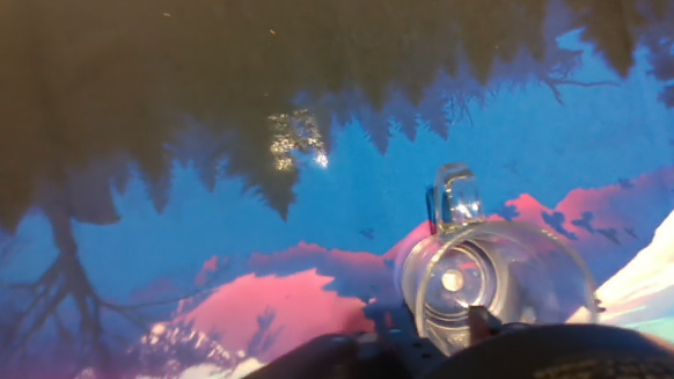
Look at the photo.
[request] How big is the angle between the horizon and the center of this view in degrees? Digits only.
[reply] 86
